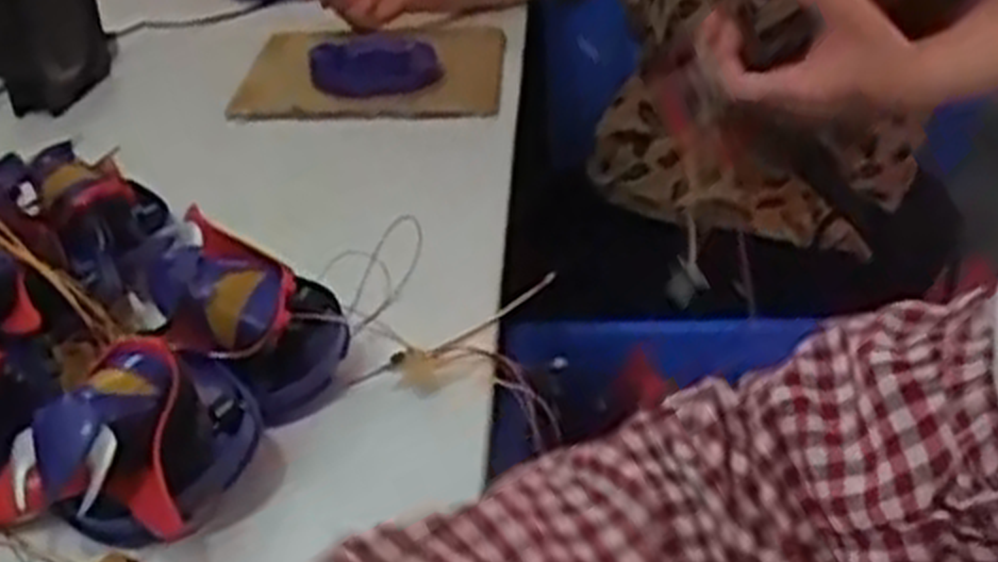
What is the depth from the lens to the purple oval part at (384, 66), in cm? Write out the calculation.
Opposite edges: (309, 73), (439, 59)
Real size across the view ≈ 12.1 cm
Size in the image = √((439 − 309)² + (73 − 59)²) = 131 px
Focal length ≈ 1180 px
Distance = focal length × real size / size in the image = 1180 × 12.1 / 131 = 109.0 cm
